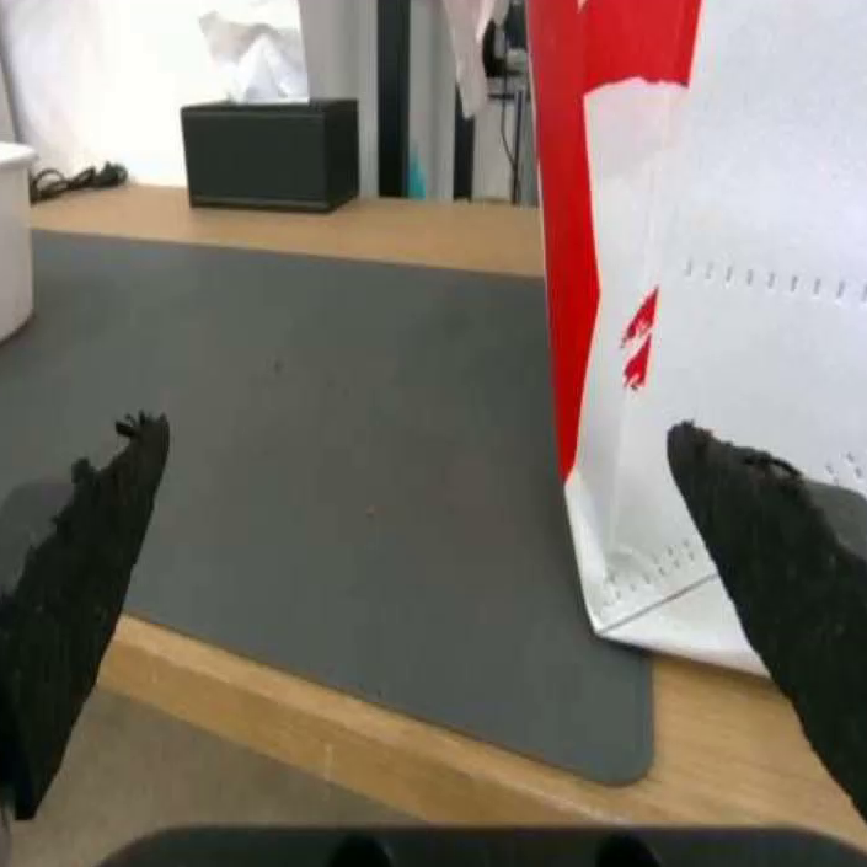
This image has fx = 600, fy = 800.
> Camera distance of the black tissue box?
742 millimetres
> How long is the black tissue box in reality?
227 millimetres
